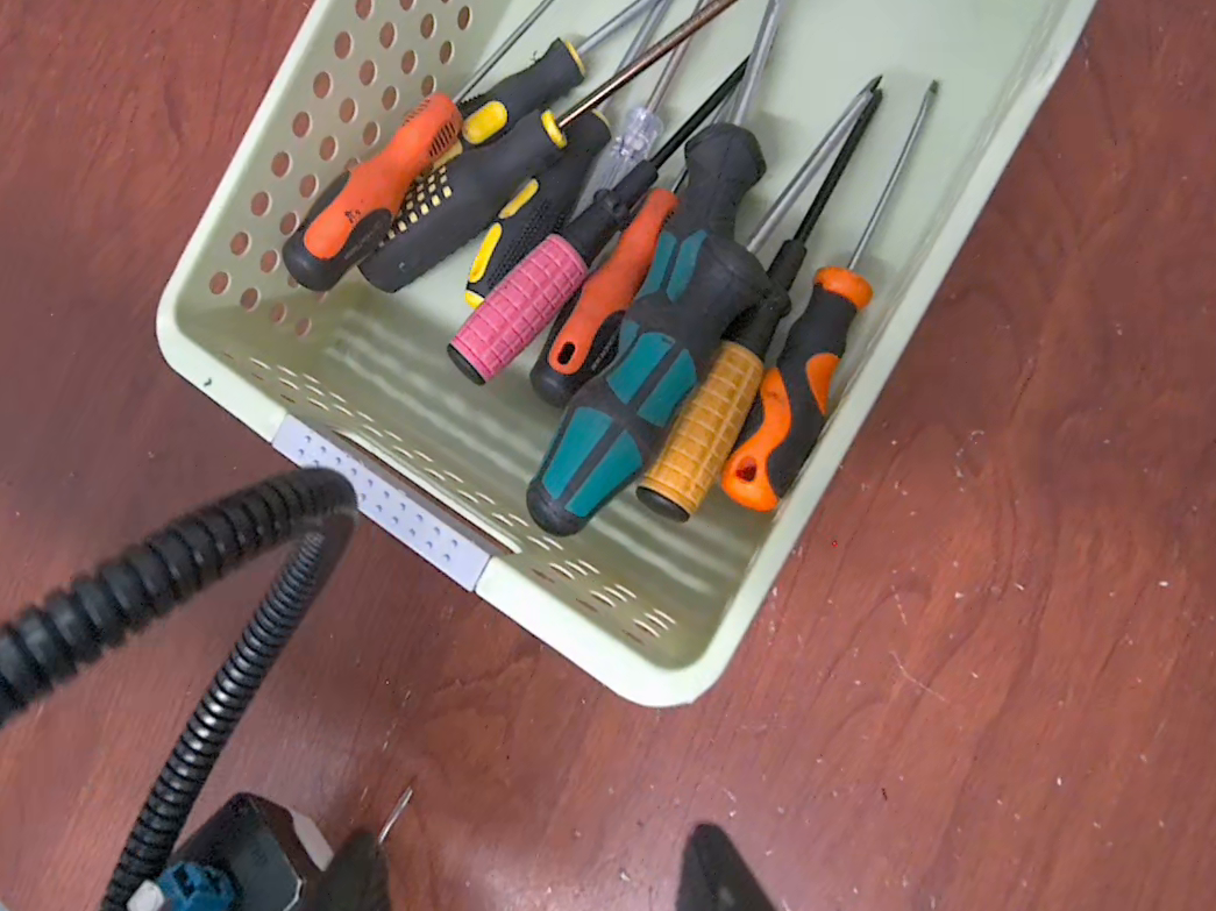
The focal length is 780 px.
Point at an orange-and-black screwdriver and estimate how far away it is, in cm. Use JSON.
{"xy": [782, 429], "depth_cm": 24.9}
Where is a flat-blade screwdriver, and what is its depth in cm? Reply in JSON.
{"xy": [682, 478], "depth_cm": 24.2}
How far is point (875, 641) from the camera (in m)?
0.257
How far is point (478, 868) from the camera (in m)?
0.285
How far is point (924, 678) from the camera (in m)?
0.251
